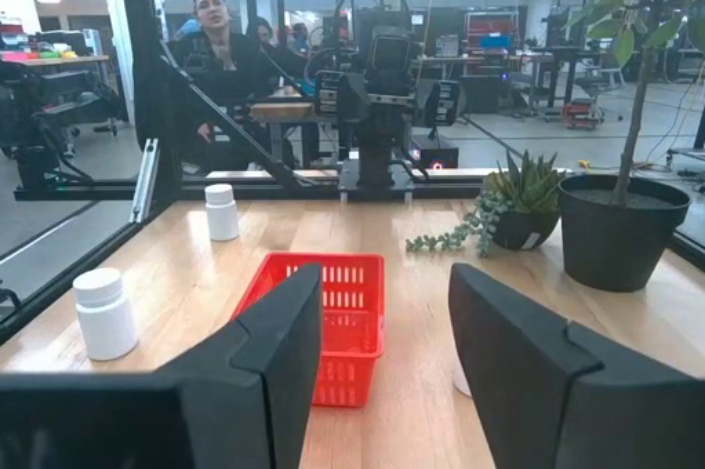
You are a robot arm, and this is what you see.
Between the red basket at (355, 309) and the plant pot at (616, 236), my fingertips are closest to the red basket.
